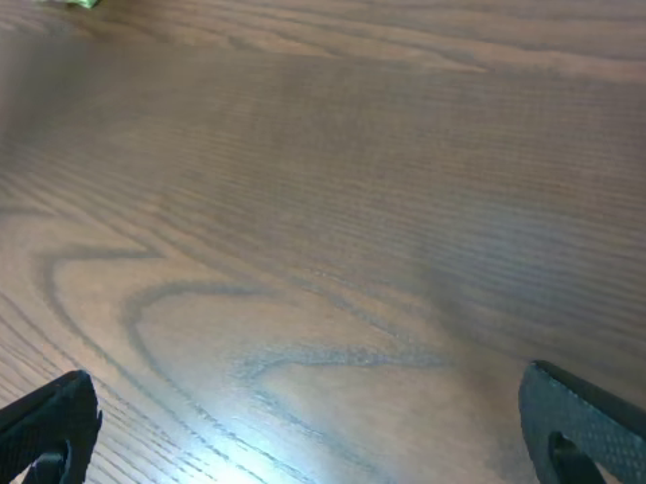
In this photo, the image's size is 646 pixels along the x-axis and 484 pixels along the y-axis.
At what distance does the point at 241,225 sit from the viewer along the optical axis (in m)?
0.29

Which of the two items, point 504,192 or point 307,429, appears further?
point 504,192

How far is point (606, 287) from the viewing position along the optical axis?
0.708ft

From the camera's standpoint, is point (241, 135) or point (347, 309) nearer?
point (347, 309)

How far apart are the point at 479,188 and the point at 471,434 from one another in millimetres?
129

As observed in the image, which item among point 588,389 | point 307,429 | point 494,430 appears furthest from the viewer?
point 307,429

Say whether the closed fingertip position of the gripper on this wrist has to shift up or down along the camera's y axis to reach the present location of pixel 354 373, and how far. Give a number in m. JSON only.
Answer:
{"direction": "down", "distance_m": 0.035}

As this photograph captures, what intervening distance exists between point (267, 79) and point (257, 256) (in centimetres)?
14.4

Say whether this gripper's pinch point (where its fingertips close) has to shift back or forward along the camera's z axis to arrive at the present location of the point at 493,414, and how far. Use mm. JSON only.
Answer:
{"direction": "forward", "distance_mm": 113}

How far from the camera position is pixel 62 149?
14.42 inches

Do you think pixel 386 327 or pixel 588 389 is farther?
pixel 386 327

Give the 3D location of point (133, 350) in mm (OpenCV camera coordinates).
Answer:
(-121, 69, 272)

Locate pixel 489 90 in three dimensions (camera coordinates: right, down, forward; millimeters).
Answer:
(102, -94, 274)

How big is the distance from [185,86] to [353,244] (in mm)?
207

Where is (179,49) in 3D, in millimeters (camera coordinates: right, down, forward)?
(-126, -169, 373)

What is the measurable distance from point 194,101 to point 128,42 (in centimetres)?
12.4

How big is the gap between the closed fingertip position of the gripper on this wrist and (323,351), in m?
0.15

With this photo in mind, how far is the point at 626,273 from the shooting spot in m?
0.22

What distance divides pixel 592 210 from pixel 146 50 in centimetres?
37.3

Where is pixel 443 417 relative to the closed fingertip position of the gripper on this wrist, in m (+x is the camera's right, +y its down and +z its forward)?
(0.063, 0.050, 0.118)

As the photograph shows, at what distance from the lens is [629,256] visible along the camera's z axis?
8.60 inches

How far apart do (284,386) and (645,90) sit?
25.6 centimetres

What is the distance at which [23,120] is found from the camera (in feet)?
1.31

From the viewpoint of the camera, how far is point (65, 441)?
0.08 meters

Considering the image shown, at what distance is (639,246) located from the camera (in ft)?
0.72

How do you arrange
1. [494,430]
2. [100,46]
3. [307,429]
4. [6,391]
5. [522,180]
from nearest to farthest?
[494,430]
[307,429]
[522,180]
[6,391]
[100,46]

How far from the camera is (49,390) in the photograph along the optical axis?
3.07 inches
